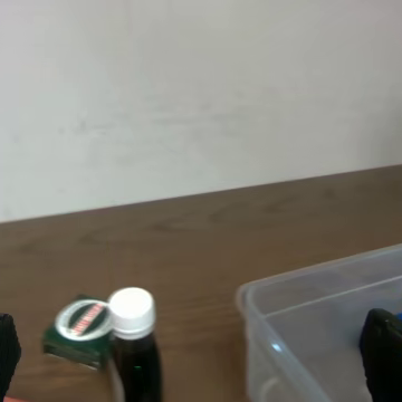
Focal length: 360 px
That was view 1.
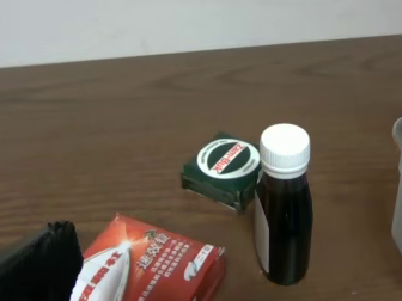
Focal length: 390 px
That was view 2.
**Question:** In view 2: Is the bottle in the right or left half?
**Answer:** right

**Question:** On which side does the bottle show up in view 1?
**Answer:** left

